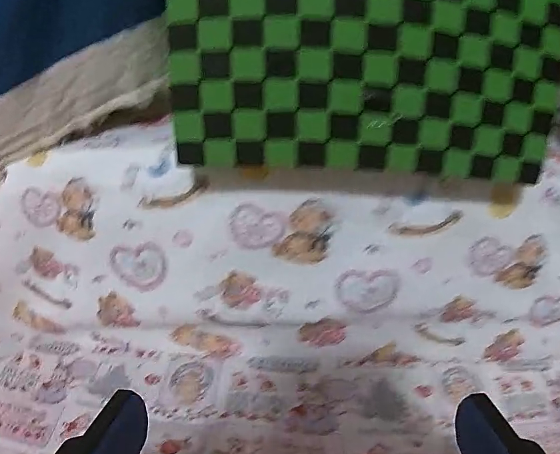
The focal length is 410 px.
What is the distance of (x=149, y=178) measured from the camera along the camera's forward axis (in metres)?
0.204

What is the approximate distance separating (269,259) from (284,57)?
108mm

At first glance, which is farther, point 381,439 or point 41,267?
point 41,267

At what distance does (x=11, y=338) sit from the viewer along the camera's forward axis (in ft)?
0.869

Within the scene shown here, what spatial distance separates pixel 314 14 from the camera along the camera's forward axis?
14.3 cm

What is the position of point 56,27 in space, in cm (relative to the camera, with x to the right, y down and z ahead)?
(-11.8, -11.0, 17.7)

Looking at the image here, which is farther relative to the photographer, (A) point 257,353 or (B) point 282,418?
(A) point 257,353

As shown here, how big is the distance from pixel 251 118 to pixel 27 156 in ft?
0.478

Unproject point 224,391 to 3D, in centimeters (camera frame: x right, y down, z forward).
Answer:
(-3.4, 9.8, 23.0)

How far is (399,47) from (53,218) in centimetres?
20.3

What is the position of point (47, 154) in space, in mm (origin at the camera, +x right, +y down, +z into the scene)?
(-135, -46, 210)

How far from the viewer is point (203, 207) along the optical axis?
0.208 m

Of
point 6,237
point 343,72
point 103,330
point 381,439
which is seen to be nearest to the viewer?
point 343,72

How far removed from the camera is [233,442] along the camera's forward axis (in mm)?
195

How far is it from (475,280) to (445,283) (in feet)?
0.065

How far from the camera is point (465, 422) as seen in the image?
0.098 meters

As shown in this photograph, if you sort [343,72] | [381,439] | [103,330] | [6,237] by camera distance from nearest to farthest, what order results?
[343,72] < [381,439] < [6,237] < [103,330]

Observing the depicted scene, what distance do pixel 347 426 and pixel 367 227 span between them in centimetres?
11.1

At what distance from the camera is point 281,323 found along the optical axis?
9.47 inches

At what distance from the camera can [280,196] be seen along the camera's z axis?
20.3cm

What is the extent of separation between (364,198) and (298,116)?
2.33 inches

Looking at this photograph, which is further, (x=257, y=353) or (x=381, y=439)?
(x=257, y=353)

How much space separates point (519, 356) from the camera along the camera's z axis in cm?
24.6
